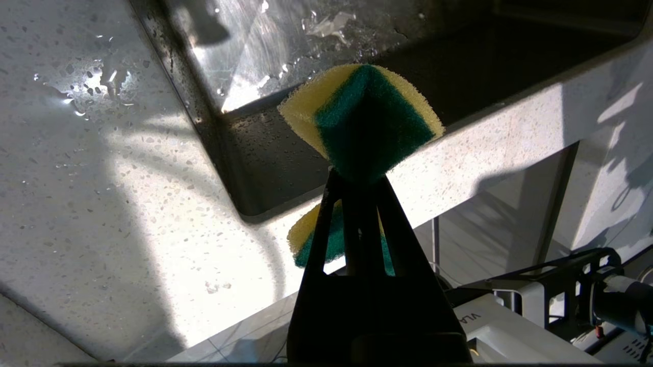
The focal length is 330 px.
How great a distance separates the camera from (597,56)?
1.220 ft

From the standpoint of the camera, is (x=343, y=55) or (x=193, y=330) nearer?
(x=193, y=330)

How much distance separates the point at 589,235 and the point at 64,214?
2.491 ft

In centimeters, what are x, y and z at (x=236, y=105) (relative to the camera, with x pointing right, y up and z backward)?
(-11.3, 10.6, -41.2)

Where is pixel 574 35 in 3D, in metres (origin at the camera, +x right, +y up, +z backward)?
(0.311, 0.196, -0.413)

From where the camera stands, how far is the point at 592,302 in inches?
23.09

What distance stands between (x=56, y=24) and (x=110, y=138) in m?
0.061

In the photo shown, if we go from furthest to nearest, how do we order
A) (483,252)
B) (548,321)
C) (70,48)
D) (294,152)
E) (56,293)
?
(483,252) > (548,321) > (294,152) > (56,293) > (70,48)

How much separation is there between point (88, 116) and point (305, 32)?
0.968 ft

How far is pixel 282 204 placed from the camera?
0.940 feet

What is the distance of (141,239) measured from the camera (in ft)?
0.768

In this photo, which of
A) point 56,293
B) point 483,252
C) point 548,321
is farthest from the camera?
point 483,252

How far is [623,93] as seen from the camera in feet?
1.361

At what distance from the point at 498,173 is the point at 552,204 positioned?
1.066 ft

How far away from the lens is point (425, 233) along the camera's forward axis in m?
1.179

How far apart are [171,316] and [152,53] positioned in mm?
212

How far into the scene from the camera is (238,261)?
0.280 metres

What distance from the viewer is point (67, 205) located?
7.95 inches

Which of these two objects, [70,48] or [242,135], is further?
[242,135]

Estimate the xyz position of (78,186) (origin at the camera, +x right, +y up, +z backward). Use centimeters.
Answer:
(-15.1, 0.2, -19.9)

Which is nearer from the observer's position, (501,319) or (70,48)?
(70,48)

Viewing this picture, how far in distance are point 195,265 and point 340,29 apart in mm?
336

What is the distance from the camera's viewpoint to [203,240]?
0.256 m
